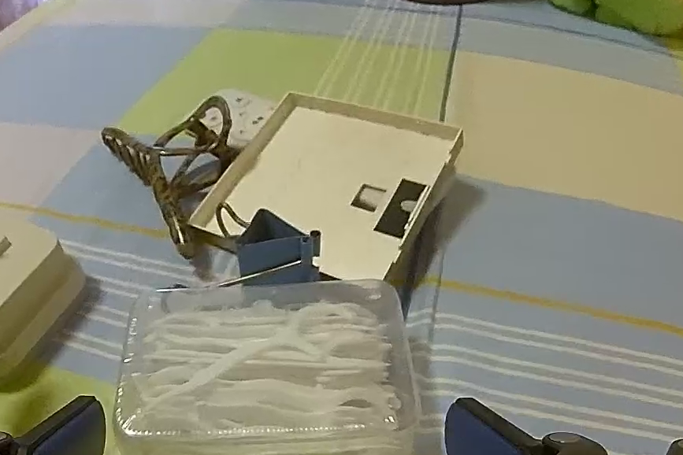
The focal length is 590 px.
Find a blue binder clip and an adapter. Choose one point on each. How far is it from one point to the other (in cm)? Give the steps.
Blue binder clip: at (275, 253), depth ≈ 18.9 cm
Adapter: at (8, 282), depth ≈ 19.5 cm
Gap in the image plane ≈ 9.5 cm
Depth gap = 19.5 - 18.9 = 0.6 cm
Straight-line distance = √(gap in the image plane² + depth gap²) = √(9.5² + 0.6²) = 9.5 cm
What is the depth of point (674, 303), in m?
0.194
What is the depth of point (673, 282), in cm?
20.1
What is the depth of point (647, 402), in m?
0.166
